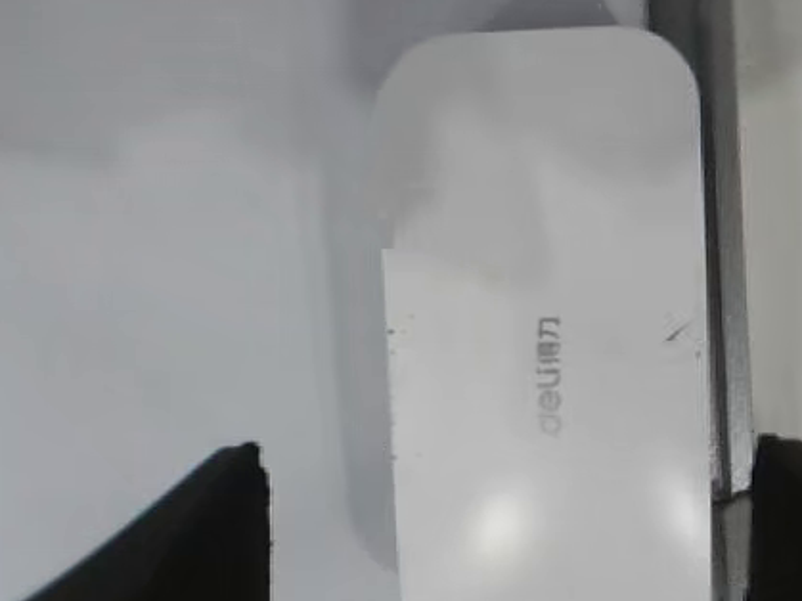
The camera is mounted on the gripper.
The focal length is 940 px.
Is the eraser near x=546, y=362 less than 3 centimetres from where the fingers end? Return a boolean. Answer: false
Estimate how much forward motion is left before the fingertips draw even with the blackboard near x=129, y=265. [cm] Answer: 9.7 centimetres
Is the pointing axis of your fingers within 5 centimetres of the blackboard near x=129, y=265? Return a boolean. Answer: false
